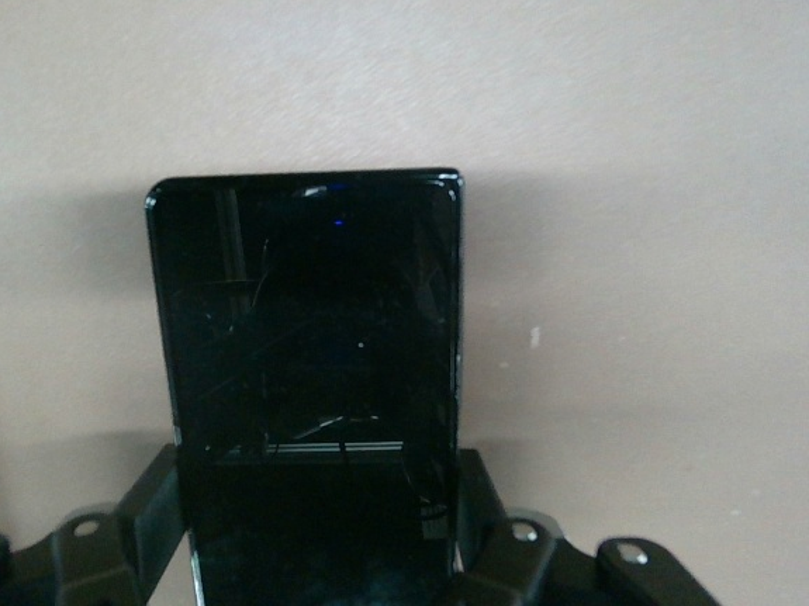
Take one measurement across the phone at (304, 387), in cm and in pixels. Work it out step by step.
Physical span ≈ 6.9 cm
Opposite edges: (170, 387), (459, 387)
Span in pixels = 459 - 170 = 289 px
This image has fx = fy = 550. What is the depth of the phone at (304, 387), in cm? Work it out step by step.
Depth = focal length · physical span / span in pixels = 550 · 6.9 / 289 = 13.1 cm
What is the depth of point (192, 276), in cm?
12.4
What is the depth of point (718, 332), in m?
0.154
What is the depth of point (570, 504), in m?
0.164
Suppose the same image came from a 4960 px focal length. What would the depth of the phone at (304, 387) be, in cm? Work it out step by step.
Depth = focal length · physical span / span in pixels = 4960 · 6.9 / 289 = 118.4 cm
